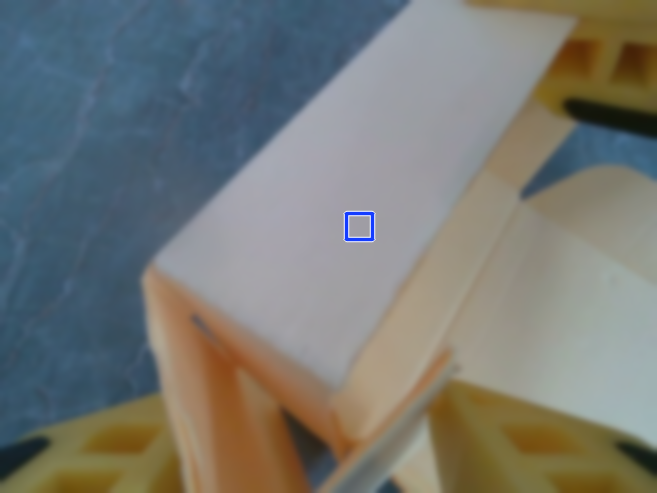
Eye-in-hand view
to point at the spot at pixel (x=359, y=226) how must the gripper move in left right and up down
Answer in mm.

5 millimeters to the right and 47 millimeters up

